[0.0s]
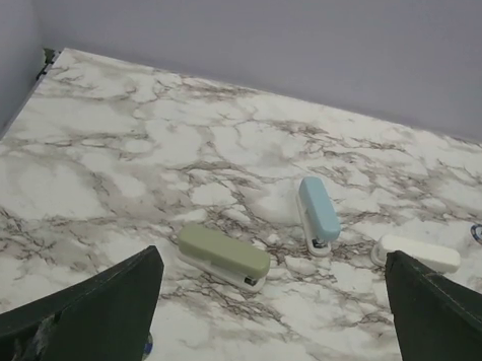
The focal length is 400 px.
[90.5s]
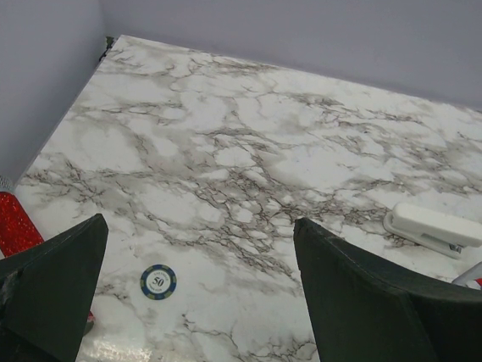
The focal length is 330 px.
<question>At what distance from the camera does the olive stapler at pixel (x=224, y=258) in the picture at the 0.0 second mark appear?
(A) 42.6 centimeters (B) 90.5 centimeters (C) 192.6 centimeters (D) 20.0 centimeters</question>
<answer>A</answer>
